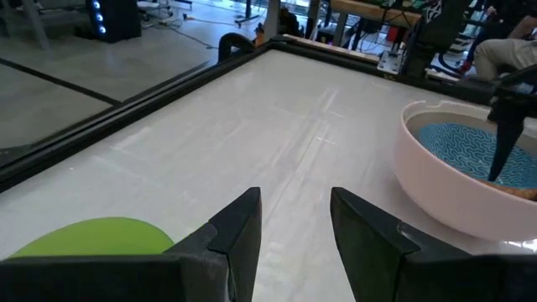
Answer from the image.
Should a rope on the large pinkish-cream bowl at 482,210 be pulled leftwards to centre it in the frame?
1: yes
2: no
1
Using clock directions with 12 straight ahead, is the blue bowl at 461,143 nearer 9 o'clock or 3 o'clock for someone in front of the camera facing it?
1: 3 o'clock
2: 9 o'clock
2
